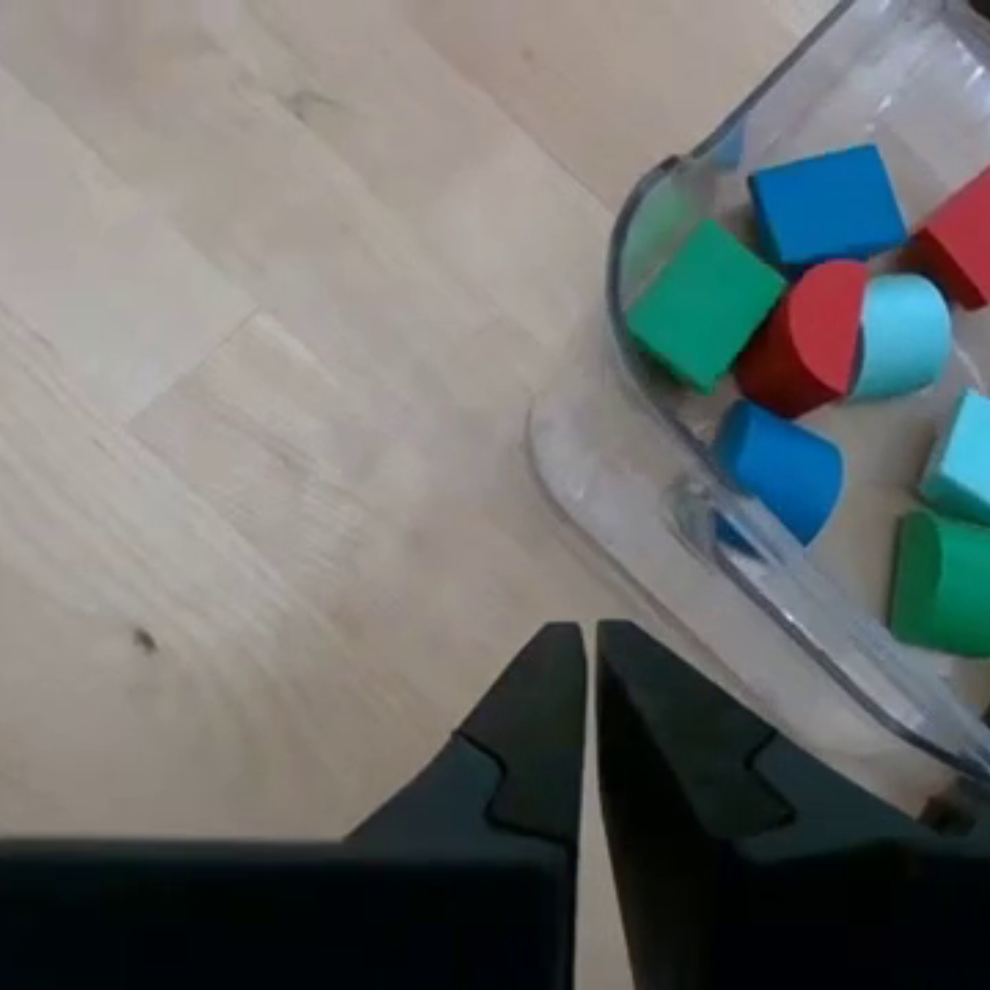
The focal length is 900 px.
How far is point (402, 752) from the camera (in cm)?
22.9
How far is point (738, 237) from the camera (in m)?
0.274
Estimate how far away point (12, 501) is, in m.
0.220
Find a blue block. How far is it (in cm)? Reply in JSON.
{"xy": [820, 196], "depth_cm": 26.0}
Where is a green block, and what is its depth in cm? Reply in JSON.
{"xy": [699, 312], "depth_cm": 24.2}
